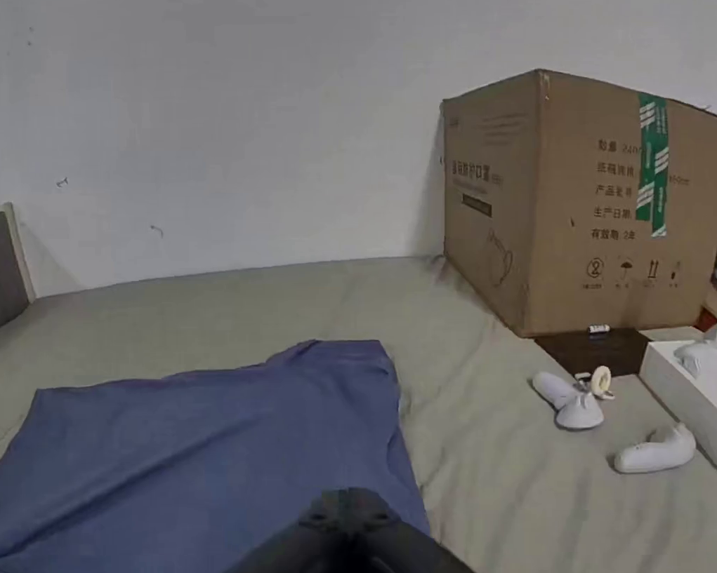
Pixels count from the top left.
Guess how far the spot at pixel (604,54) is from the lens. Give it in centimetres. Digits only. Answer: 109.1
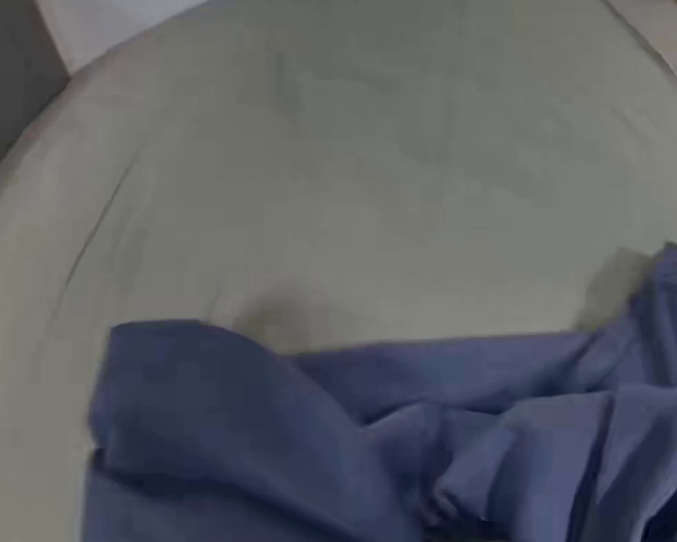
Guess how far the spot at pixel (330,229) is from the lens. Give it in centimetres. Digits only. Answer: 19.1
